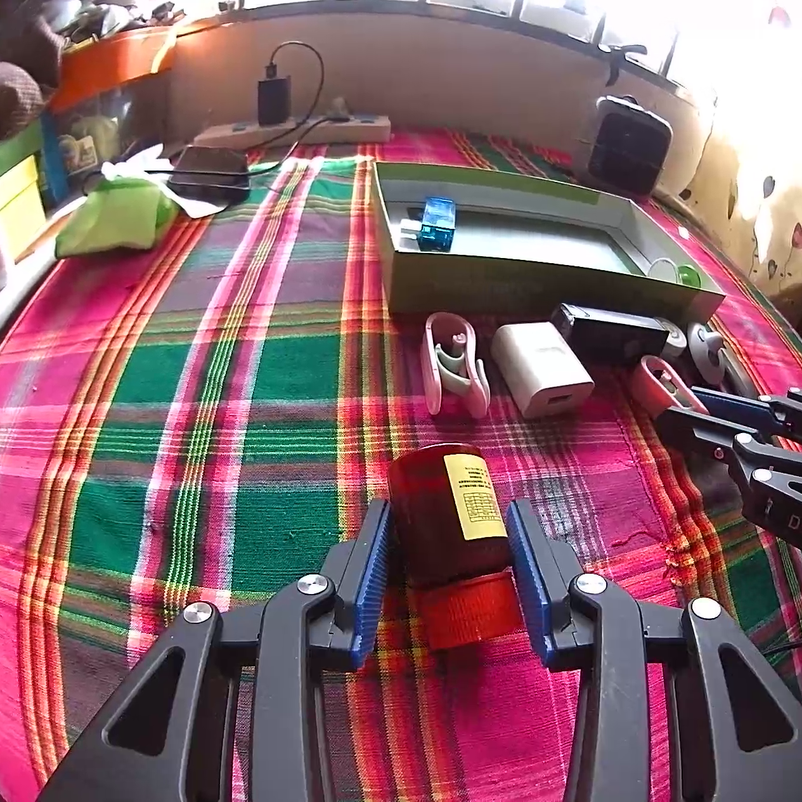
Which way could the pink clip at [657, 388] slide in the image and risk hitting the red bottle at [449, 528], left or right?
left

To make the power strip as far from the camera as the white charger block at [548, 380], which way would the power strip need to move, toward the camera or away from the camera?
toward the camera

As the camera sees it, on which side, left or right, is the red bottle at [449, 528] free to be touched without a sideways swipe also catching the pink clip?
left

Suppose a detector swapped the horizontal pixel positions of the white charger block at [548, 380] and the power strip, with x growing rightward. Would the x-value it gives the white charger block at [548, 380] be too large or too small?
too small

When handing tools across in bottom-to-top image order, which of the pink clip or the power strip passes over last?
the power strip

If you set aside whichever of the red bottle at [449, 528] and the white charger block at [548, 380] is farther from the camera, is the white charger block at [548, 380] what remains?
no

